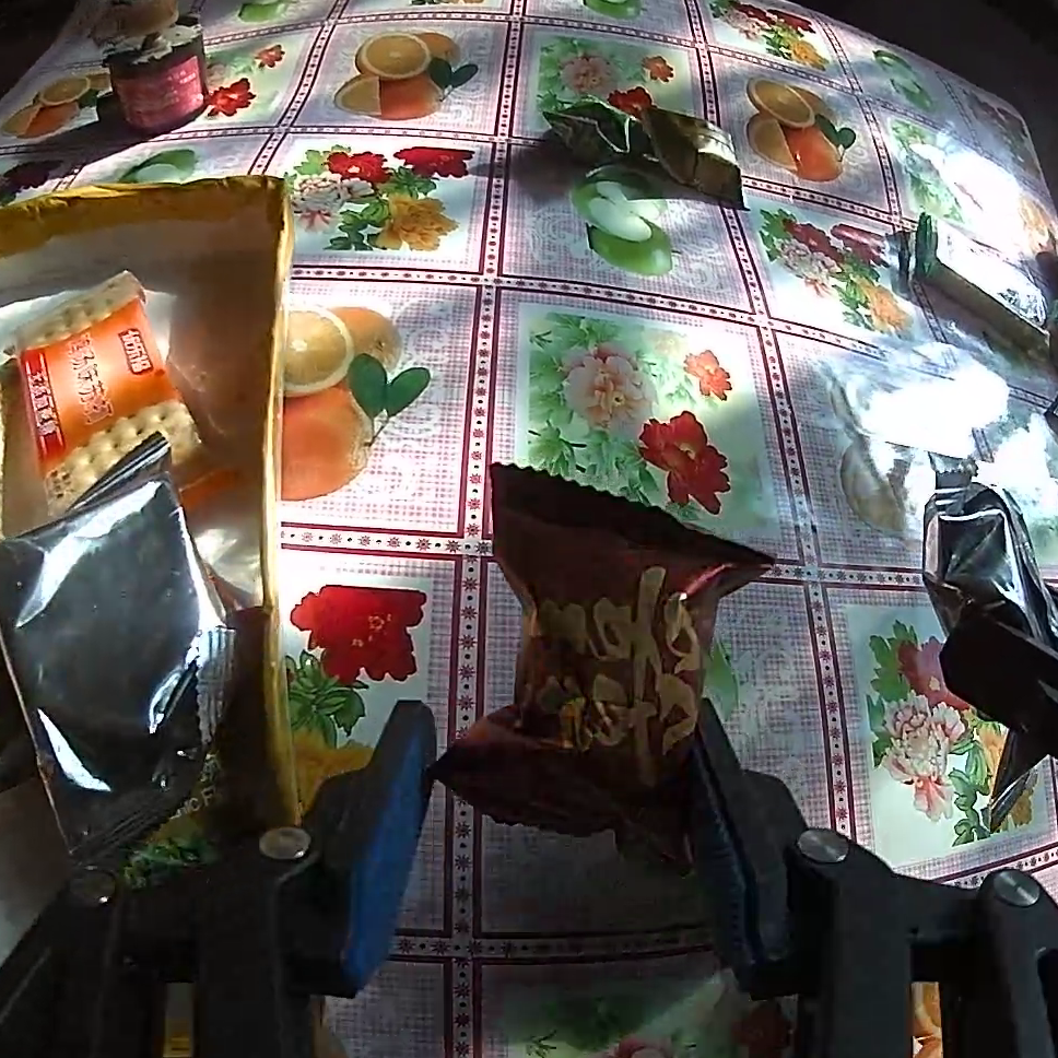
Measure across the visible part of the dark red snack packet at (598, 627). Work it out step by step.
Real size ≈ 5.6 cm
Edge pixels: (543, 827), (634, 503)
Size in pixels = √((634 − 543)² + (827 − 503)²) = 337 px
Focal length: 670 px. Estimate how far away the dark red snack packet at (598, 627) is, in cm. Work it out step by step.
Distance from the camera = focal length × real size ÷ size in pixels = 670 × 5.6 ÷ 337 = 11.1 cm
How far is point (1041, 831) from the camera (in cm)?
20.3
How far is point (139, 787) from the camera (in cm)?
12.8
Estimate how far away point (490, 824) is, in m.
0.18
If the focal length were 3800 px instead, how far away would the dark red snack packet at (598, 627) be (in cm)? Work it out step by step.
Distance from the camera = focal length × real size ÷ size in pixels = 3800 × 5.6 ÷ 337 = 63.1 cm
